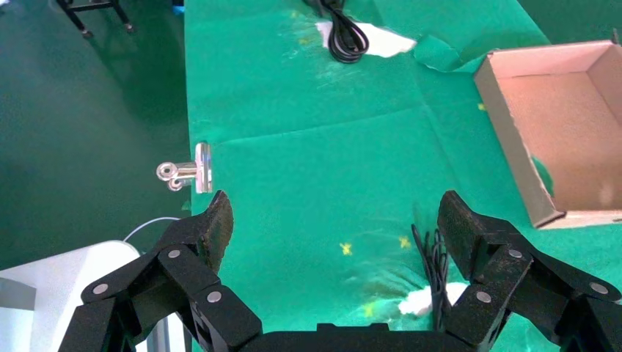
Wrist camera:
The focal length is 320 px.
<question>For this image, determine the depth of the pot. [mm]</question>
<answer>No pot in this image.</answer>
